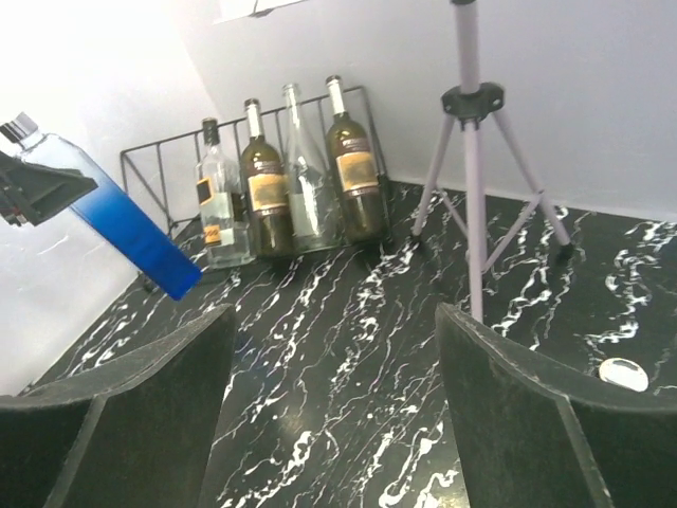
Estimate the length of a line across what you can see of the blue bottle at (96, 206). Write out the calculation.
Actual size ≈ 6.0 cm
Opposite edges: (83, 220), (116, 186)
Size in pixels = √((116 − 83)² + (220 − 186)²) = 47 px
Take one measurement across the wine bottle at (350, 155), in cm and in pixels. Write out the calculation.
Actual size ≈ 28.7 cm
Opposite edges: (334, 77), (369, 239)
Size in pixels = √((369 − 334)² + (239 − 77)²) = 166 px
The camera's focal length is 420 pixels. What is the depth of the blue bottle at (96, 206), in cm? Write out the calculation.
Distance = focal length × actual size ÷ size in pixels = 420 × 6.0 ÷ 47 = 53.6 cm
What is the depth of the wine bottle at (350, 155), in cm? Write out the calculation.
Distance = focal length × actual size ÷ size in pixels = 420 × 28.7 ÷ 166 = 72.6 cm
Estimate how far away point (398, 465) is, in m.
0.50
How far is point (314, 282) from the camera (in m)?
0.72
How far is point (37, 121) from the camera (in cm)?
71.2
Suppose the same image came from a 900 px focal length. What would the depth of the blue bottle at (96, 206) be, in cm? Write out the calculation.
Distance = focal length × actual size ÷ size in pixels = 900 × 6.0 ÷ 47 = 114.9 cm
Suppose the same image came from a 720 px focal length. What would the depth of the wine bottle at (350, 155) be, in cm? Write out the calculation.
Distance = focal length × actual size ÷ size in pixels = 720 × 28.7 ÷ 166 = 124.5 cm
